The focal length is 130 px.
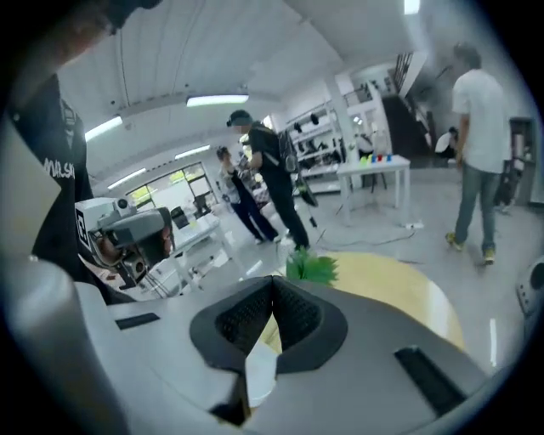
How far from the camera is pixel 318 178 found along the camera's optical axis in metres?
3.840

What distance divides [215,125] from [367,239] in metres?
4.391

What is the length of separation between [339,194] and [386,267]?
9.063 ft

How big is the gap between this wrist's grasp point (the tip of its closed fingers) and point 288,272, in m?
0.277

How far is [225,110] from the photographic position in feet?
8.318

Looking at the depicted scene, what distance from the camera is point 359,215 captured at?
174.0 cm

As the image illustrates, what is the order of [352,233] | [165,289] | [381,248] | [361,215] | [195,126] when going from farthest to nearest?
1. [195,126]
2. [361,215]
3. [352,233]
4. [381,248]
5. [165,289]

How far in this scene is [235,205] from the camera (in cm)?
182.6

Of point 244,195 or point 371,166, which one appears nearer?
point 371,166

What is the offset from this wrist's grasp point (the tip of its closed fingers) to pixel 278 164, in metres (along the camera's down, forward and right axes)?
(-0.519, 1.036, 0.063)

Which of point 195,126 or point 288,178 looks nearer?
point 288,178

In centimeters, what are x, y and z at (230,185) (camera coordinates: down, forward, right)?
(-39.3, 167.1, -56.3)

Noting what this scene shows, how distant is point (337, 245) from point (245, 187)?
4.603 feet

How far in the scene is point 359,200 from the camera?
2.133m

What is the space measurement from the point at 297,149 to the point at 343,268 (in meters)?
3.017

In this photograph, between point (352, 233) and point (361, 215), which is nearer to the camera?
point (352, 233)

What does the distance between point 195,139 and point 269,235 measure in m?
3.631

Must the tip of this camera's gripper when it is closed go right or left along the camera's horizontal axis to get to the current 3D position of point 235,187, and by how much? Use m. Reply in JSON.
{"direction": "left", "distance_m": 0.491}

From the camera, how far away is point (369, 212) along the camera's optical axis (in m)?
1.684

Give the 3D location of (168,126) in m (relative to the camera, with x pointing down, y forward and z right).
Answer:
(-1.982, 2.055, -2.319)

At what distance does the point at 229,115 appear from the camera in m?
2.847

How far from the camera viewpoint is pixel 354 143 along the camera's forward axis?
1437 millimetres

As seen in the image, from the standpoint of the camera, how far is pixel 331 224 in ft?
6.015

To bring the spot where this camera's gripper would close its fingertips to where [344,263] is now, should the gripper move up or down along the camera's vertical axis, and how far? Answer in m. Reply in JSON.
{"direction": "down", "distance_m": 0.103}

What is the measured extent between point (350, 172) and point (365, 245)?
82.8cm

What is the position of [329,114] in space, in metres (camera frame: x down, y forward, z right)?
(-1.882, 1.925, 1.069)

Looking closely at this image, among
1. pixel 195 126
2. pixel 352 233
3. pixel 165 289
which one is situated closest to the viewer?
pixel 165 289
